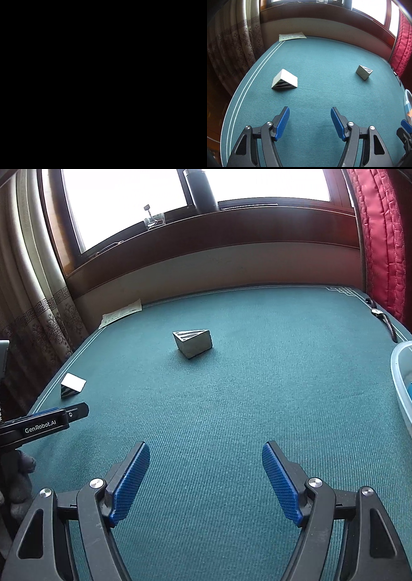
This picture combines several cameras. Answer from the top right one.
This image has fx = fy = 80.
> Does the white wedge seen at [285, 81] measure wider than 2cm across? True or false?
true
> From where the camera stands, is the printed paper sheet seen at [292, 36] or the white wedge seen at [285, 81] closer?
the white wedge
> If I'm looking through this camera, how far away is the grey wedge seen at [364, 72]?
approx. 19.1cm
